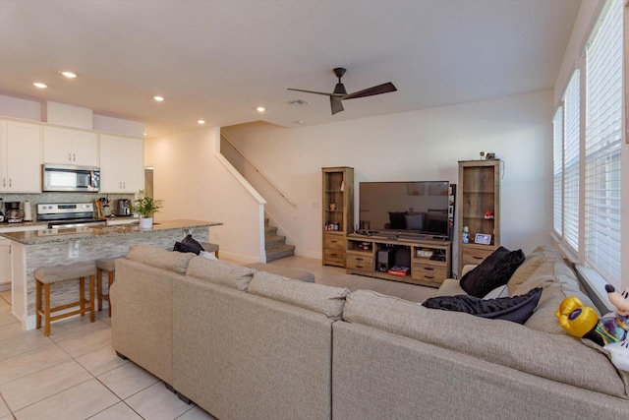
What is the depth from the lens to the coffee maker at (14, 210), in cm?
448.4
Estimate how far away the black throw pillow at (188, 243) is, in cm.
275.8
